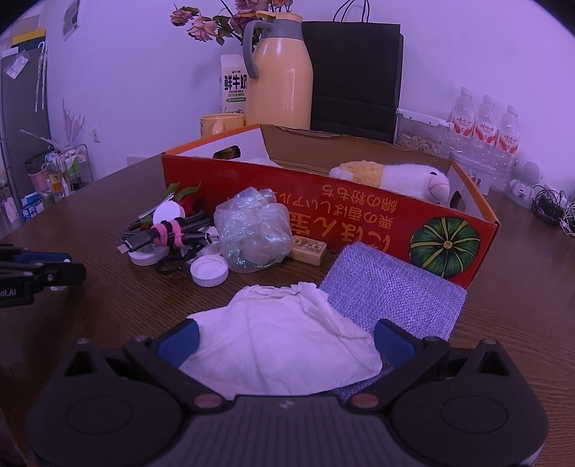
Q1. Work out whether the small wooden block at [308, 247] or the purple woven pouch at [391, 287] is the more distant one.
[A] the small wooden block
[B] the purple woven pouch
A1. A

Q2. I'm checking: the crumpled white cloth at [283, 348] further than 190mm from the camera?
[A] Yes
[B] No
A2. B

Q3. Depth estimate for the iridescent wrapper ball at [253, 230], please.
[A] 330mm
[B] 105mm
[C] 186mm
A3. C

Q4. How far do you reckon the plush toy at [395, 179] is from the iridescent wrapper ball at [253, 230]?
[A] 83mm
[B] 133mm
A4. B

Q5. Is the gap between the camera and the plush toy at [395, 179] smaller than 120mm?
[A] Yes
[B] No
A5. B

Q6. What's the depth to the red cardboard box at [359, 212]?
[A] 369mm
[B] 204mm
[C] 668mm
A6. B

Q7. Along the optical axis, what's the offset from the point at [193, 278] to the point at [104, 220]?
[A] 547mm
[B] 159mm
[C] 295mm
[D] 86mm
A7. D

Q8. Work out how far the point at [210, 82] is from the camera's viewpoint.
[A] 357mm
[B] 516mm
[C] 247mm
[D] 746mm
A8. D

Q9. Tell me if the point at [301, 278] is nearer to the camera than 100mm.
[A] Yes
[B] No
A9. B

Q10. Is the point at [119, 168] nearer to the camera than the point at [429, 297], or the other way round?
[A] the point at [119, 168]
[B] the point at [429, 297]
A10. B

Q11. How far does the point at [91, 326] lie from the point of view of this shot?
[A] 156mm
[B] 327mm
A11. A

